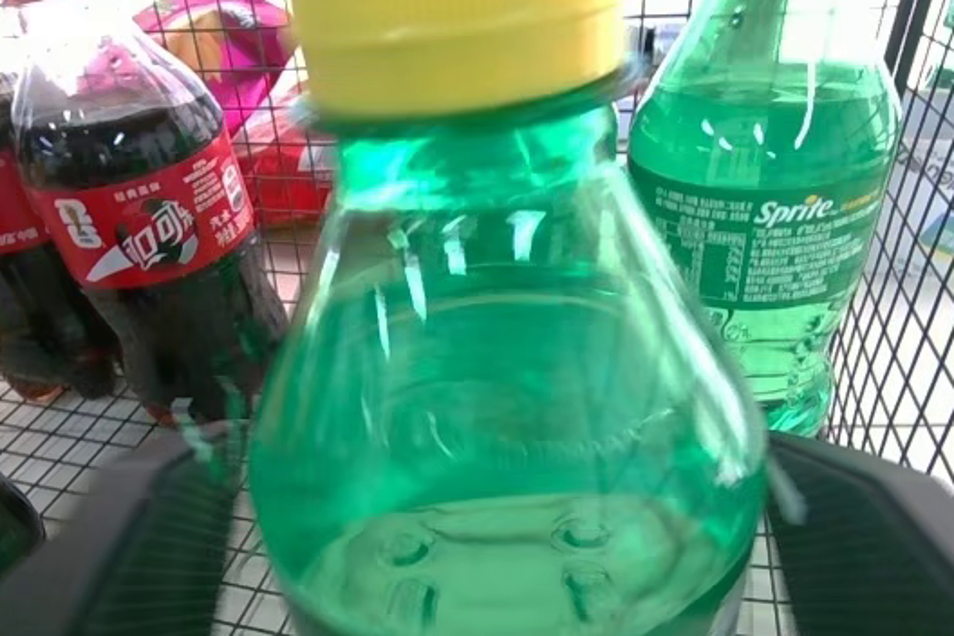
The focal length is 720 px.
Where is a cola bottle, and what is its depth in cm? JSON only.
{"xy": [132, 177], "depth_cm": 20.8}
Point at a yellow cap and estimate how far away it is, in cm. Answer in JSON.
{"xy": [521, 40], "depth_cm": 5.4}
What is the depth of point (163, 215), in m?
0.22
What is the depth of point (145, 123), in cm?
20.8
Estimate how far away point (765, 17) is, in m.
0.16
